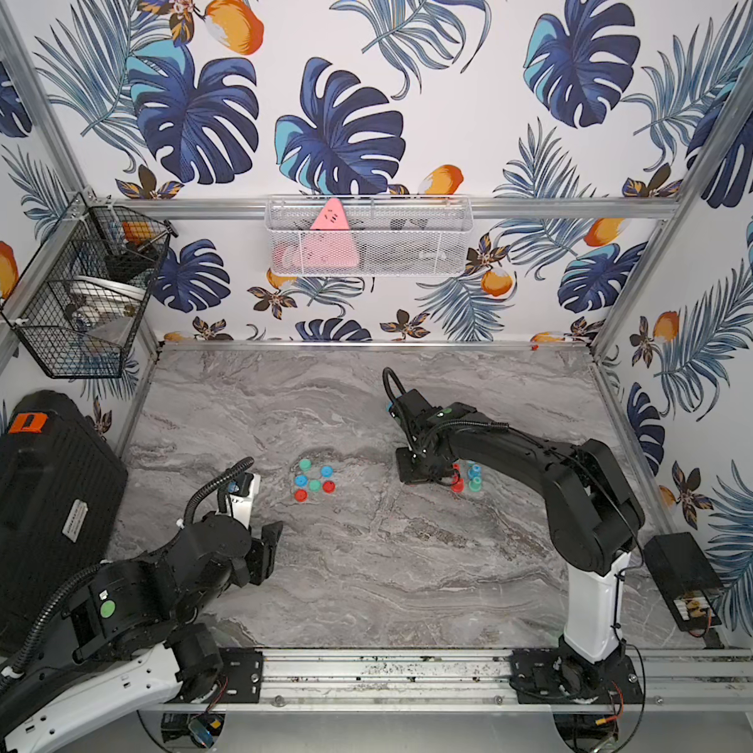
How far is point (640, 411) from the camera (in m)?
1.10
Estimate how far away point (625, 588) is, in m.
0.85
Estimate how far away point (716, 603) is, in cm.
87.0
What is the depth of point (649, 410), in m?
1.06
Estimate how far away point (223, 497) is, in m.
0.56
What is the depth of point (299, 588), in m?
0.86
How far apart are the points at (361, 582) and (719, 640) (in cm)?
65.0
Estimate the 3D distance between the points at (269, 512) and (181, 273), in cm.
60.0
